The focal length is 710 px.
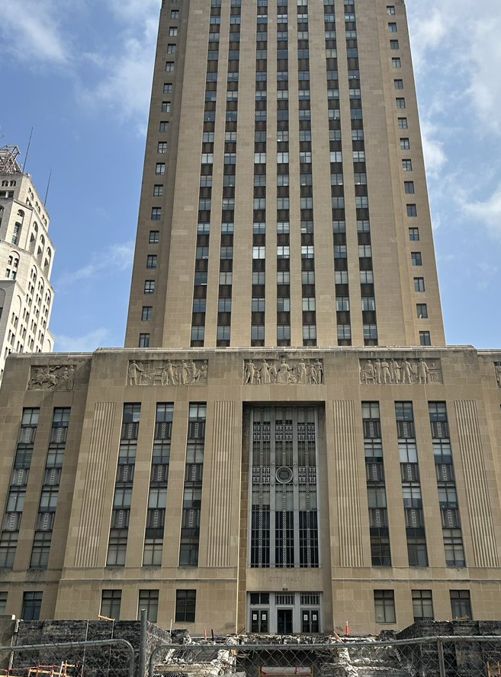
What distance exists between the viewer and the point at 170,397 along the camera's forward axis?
197ft

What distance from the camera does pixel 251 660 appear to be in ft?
145

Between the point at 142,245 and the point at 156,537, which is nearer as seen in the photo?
the point at 156,537

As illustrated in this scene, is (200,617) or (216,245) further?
(216,245)

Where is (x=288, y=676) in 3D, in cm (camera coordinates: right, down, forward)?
(197, 1743, 3659)

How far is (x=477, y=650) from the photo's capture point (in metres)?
32.3

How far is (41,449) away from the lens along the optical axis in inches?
2373

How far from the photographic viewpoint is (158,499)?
56.6m

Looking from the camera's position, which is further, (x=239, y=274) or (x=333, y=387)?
(x=239, y=274)

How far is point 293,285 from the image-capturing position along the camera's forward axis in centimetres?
7281

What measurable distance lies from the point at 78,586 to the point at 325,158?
166 feet

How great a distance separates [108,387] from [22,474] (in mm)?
10001

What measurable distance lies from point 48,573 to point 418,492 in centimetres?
2943

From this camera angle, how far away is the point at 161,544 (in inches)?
2164

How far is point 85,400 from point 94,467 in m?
6.76

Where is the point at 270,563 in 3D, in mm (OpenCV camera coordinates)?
(1573, 17761, 55839)

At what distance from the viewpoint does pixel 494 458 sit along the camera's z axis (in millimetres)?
57231

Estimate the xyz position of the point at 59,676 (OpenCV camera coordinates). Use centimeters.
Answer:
(-849, 1508, 3199)

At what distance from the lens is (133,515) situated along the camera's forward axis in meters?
55.9

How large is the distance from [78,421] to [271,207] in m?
31.6

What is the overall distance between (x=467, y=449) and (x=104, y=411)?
30.1m
